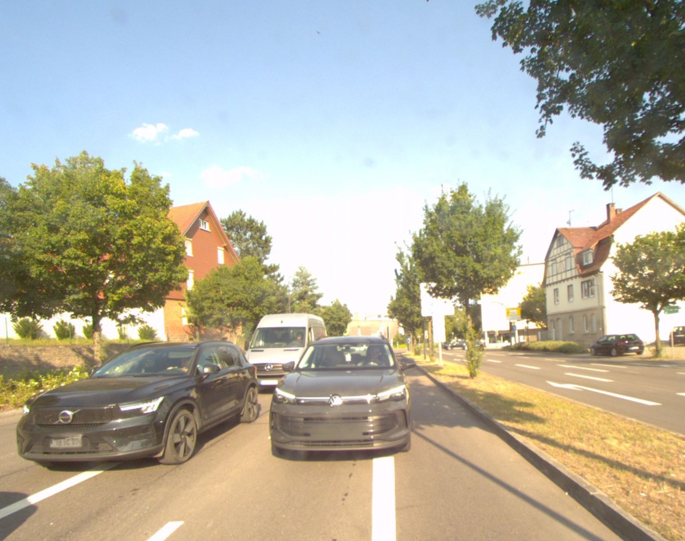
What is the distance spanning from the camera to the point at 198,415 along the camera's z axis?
572 cm

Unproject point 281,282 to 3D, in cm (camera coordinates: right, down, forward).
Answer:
(-621, 160, 4342)

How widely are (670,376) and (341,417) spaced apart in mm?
14890

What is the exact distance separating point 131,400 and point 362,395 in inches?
111

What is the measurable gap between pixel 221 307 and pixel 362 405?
21277mm

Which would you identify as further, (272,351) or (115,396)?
(272,351)

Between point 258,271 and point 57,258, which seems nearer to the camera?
point 57,258

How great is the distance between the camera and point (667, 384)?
37.0 feet

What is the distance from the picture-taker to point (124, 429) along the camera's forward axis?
462cm

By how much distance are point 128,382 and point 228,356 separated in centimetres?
169

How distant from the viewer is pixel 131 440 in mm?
4569

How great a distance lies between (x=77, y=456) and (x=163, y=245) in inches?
525

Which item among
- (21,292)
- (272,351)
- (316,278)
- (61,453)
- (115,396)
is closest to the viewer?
(61,453)

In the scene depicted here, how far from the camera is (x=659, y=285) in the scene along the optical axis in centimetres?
2316

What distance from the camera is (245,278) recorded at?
84.4 ft

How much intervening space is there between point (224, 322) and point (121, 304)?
386 inches

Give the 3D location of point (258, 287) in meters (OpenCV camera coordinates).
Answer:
(-5.01, 1.23, 25.42)

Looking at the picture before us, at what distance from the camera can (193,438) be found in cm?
551

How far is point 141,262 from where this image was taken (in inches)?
622

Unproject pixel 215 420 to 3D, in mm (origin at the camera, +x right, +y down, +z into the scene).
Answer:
(-1995, 2373, 6240)

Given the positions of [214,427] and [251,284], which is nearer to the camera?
[214,427]

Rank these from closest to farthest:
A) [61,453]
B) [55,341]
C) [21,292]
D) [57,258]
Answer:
[61,453], [57,258], [21,292], [55,341]

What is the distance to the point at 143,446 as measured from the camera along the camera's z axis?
15.1ft
